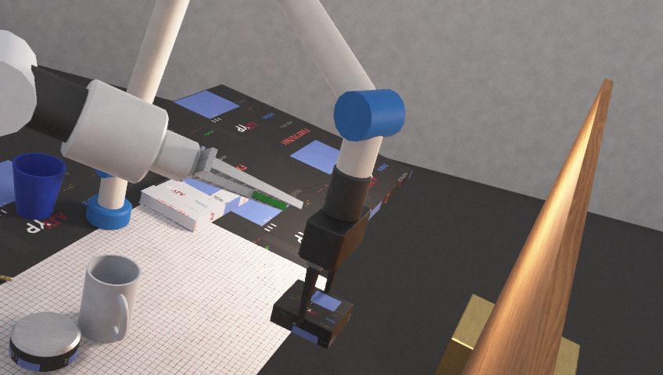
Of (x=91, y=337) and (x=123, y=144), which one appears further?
(x=91, y=337)

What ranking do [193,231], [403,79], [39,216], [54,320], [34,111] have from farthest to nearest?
1. [403,79]
2. [193,231]
3. [39,216]
4. [54,320]
5. [34,111]

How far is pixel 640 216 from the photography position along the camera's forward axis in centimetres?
452.6

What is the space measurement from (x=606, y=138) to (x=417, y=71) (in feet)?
4.11

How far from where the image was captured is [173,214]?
1280 mm

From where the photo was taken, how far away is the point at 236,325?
42.48 inches

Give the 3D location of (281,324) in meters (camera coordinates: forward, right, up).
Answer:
(0.886, -0.064, -0.174)

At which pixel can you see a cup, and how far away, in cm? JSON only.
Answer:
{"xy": [34, 188], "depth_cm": 113.0}

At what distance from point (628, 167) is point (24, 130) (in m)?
3.47

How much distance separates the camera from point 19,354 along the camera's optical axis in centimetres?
87.5

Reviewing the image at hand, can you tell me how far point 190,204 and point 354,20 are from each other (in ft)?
9.31

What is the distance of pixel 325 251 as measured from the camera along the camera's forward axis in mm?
810

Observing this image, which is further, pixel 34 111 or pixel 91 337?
pixel 91 337

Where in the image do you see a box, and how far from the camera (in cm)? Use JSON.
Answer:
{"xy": [317, 316], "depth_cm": 87.9}

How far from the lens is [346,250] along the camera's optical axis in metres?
0.84

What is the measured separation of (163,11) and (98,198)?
1.240 ft

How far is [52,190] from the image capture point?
115.0 centimetres

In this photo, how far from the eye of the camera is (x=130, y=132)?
1.953 feet

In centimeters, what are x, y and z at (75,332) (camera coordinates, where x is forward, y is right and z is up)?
(91.9, -33.6, -19.1)
